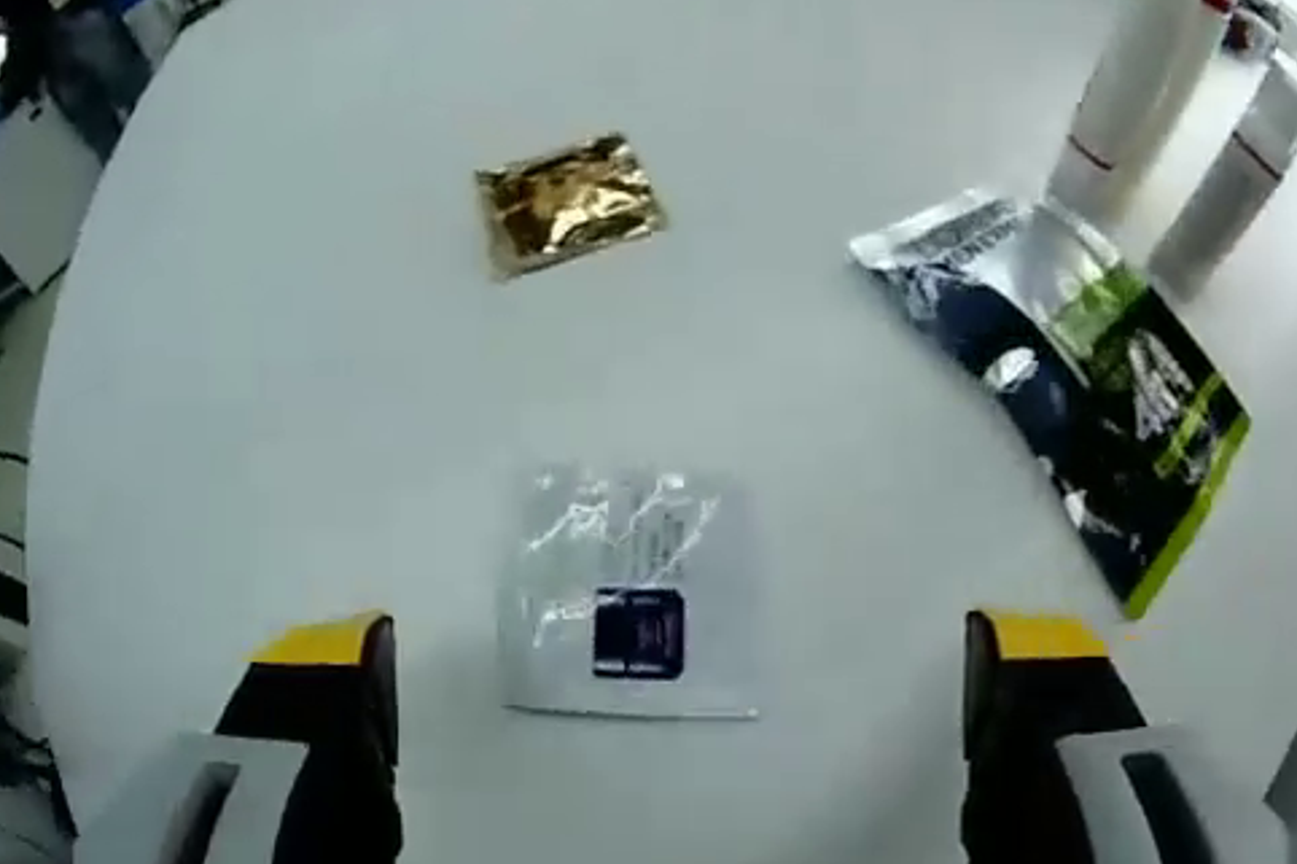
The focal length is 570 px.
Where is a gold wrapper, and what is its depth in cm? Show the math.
Pixel: (574, 200)
Edges: (487, 226), (647, 178)
Size in the image = √((647 − 487)² + (226 − 178)²) = 167 px
Physical size ≈ 6.3 cm
Distance from the camera = focal length × physical size ÷ size in the image = 570 × 6.3 ÷ 167 = 21.5 cm
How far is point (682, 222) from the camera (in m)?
0.196
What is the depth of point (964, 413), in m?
0.154
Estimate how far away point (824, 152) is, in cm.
21.6
